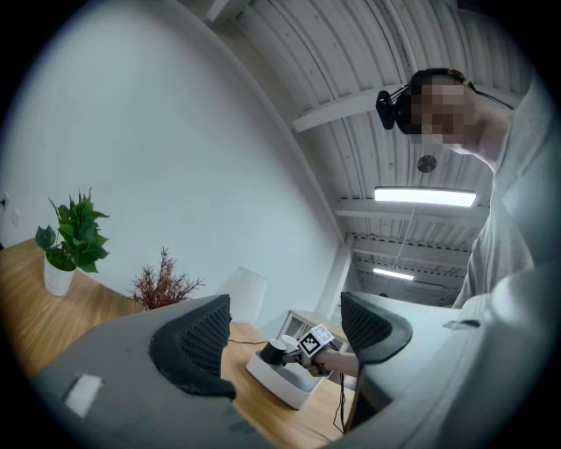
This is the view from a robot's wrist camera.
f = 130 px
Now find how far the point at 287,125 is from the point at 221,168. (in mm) 933 mm
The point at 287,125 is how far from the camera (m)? 1.325 m
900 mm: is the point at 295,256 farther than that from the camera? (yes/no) Yes
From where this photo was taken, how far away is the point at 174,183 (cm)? 81.1 cm
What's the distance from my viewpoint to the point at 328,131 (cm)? 144.9 cm
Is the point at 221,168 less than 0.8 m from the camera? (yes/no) No
